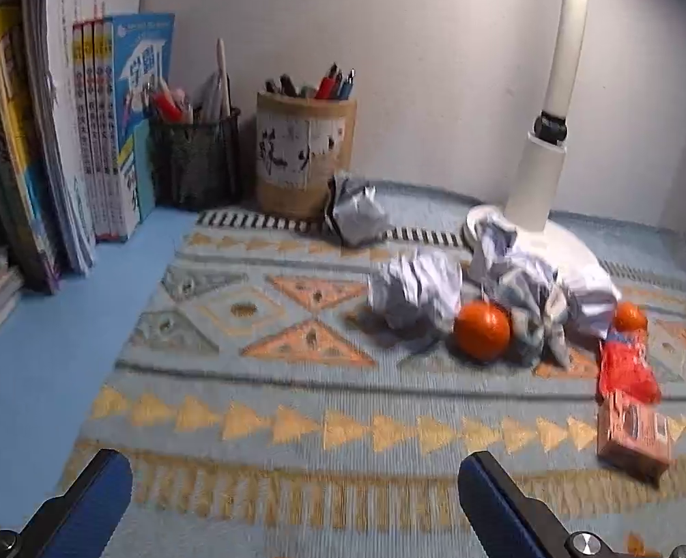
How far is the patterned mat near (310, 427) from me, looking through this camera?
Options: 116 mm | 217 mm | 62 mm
217 mm
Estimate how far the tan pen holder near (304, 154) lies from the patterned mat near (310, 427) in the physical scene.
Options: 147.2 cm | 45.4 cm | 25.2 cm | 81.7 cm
25.2 cm
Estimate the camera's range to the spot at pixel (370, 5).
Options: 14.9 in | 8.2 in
14.9 in
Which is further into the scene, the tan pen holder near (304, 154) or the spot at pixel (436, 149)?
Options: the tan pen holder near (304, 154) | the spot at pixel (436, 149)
the spot at pixel (436, 149)
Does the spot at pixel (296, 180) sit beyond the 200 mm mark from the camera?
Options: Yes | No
Yes
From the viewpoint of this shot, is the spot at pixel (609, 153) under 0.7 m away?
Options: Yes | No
Yes
